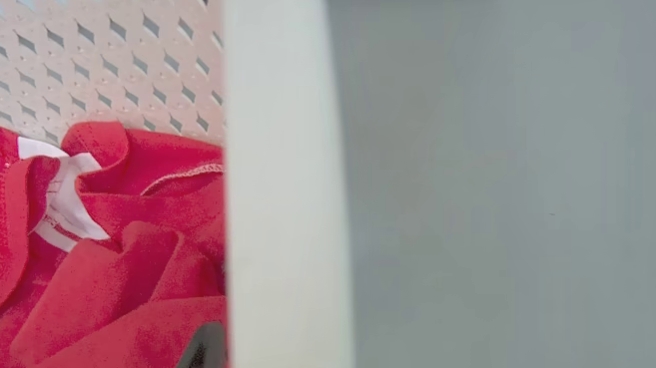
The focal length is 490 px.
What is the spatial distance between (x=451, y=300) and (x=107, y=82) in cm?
14.6

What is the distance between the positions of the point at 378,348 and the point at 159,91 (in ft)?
0.405

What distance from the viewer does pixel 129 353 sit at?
5.04 inches

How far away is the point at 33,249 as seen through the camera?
0.577 ft

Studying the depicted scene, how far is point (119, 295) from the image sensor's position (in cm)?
14.8

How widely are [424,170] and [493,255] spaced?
4.4cm

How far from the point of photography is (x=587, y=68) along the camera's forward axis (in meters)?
0.216

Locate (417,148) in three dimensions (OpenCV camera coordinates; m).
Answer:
(0.035, -0.013, 0.219)

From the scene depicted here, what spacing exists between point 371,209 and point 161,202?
0.086 m

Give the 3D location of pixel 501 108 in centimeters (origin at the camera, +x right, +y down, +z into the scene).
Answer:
(6.6, -2.8, 21.7)

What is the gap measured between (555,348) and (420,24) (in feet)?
0.476

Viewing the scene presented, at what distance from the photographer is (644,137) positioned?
0.656 ft

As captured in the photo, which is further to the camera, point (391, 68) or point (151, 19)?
point (391, 68)

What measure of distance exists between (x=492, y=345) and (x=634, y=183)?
0.245 feet

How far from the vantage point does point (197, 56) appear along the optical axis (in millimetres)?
164

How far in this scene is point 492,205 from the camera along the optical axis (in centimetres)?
20.2

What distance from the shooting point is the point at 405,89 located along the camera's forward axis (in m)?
0.231

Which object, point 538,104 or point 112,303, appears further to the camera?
point 538,104

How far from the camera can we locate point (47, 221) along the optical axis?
0.180m

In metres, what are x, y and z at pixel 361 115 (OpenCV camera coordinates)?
(0.013, -0.028, 0.230)
